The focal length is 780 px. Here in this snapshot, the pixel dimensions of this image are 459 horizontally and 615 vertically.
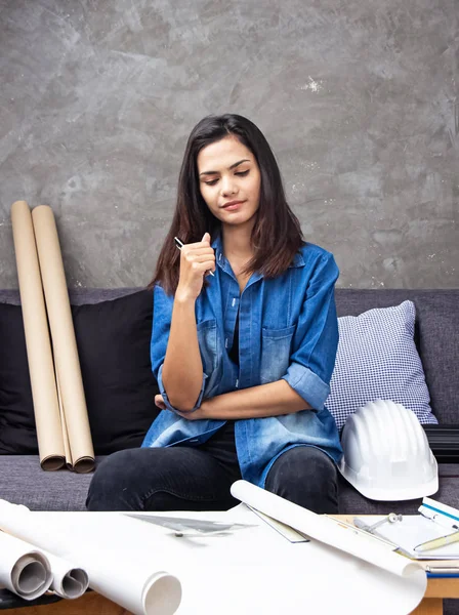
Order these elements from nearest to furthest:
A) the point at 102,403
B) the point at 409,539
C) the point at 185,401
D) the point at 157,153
the point at 409,539, the point at 185,401, the point at 102,403, the point at 157,153

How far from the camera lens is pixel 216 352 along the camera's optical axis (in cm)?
183

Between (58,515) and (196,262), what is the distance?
65cm

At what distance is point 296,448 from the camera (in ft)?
5.59

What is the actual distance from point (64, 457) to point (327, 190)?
1.32 m

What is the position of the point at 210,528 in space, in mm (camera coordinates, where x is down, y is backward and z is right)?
(338, -1202, -29)

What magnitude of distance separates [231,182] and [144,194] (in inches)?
42.6

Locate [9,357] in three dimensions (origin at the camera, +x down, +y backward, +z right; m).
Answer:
(0.16, -2.50, -0.70)

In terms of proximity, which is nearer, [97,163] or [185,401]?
[185,401]

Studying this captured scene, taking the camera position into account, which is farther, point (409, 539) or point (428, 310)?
point (428, 310)

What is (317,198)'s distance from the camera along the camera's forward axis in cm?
283

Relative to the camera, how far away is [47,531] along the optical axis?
1.01 m

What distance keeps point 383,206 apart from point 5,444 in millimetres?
1519

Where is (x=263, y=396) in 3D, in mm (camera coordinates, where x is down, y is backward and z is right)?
(200, -1768, 77)

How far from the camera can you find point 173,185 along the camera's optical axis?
2.87m

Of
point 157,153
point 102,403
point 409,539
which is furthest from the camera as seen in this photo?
point 157,153

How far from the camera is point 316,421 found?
183cm

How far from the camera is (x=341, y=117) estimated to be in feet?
9.16

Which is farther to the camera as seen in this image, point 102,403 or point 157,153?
point 157,153

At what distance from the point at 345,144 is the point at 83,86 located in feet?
3.18

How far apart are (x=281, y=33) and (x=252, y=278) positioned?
1.29m

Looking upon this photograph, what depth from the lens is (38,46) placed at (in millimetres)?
2840

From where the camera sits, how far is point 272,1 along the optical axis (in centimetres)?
278
